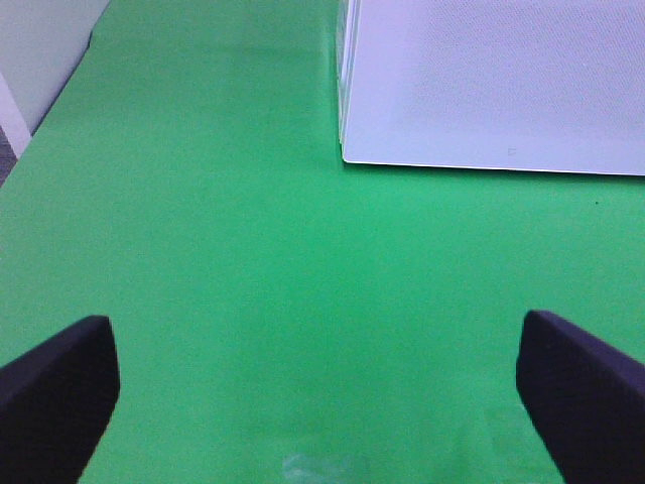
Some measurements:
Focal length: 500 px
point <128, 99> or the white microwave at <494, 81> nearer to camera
the white microwave at <494, 81>
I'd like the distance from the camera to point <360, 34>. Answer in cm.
42.7cm
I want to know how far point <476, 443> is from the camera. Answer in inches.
13.4in
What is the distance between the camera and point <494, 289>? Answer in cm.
42.9cm
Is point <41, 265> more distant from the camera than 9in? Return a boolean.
true
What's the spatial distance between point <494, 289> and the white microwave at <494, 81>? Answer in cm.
18.9cm
